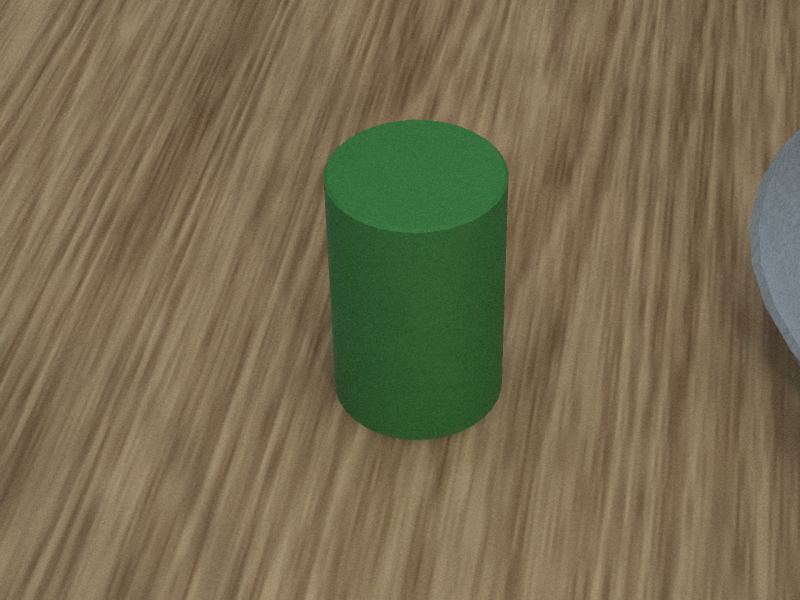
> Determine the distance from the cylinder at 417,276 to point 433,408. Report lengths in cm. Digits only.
5.6
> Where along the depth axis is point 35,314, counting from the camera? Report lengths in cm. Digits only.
61.4
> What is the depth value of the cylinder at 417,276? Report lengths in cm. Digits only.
51.8
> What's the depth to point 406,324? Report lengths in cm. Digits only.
53.1
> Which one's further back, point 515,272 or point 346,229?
point 515,272
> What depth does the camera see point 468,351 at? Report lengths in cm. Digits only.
54.5
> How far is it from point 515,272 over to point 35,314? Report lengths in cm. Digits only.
17.0
